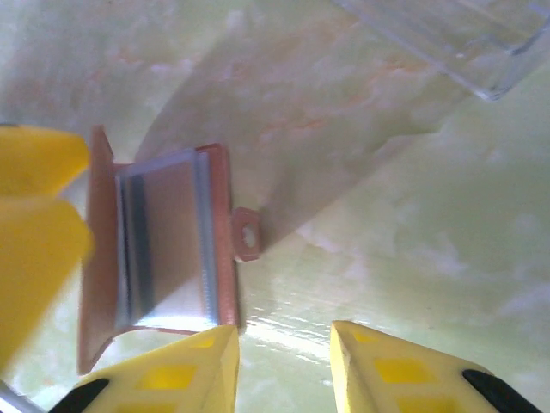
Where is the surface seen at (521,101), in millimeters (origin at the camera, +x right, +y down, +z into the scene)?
(89, -38, 120)

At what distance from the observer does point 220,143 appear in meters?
0.18

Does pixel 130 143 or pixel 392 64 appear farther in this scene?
pixel 130 143

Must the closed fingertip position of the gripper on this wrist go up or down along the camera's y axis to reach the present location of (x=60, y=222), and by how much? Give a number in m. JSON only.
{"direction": "up", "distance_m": 0.033}

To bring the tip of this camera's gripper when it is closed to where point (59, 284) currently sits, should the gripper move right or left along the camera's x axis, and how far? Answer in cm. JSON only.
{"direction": "left", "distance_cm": 5.1}

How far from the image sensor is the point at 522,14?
120 millimetres

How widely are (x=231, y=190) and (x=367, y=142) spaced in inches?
2.92

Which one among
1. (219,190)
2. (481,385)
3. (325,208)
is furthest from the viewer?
(219,190)

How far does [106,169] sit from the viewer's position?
180 millimetres

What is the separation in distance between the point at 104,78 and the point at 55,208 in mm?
191

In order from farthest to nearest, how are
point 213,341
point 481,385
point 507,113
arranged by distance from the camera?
1. point 507,113
2. point 213,341
3. point 481,385

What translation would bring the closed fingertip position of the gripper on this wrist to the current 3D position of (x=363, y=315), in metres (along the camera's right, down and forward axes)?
(0.036, 0.011, 0.053)

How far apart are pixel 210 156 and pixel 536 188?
146mm

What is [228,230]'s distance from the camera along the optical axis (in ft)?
0.58

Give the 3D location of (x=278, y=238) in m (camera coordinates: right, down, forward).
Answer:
(0.000, 0.016, 0.166)

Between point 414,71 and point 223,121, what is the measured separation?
0.10 meters

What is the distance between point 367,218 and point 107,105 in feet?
0.62

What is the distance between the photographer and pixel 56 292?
0.07 metres

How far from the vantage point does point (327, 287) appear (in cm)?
15.4

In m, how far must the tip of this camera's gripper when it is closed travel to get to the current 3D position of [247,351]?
0.09

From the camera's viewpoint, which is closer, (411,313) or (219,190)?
(411,313)

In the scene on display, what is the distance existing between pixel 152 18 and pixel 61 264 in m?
0.19

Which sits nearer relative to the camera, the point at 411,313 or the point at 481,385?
the point at 481,385

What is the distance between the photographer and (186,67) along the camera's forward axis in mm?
195

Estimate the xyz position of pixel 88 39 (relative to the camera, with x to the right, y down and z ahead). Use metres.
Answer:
(-0.136, -0.121, 0.238)

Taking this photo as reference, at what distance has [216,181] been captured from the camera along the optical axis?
18.1cm

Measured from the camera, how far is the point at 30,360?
0.888 feet
